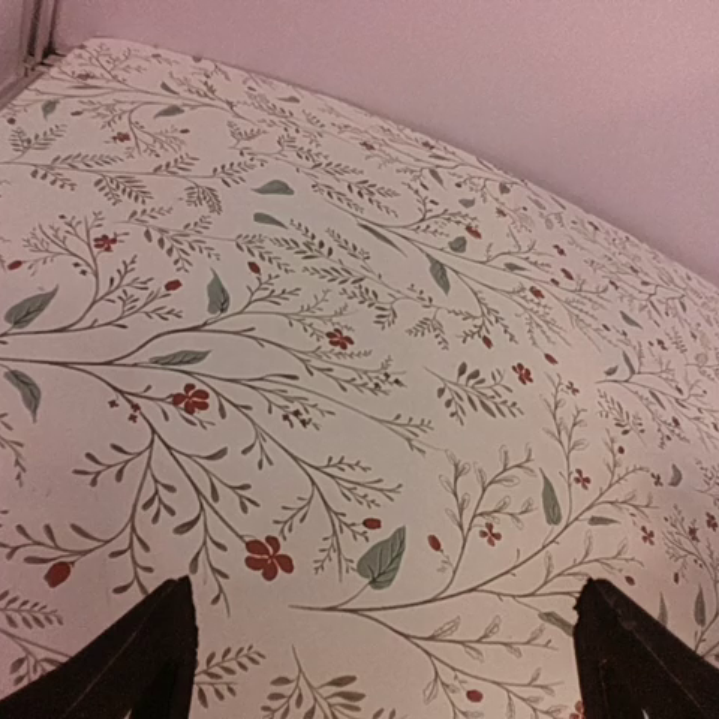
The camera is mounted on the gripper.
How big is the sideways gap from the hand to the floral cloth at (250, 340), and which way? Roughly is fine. Left by 7 cm.
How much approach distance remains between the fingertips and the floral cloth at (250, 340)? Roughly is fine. 16 cm.
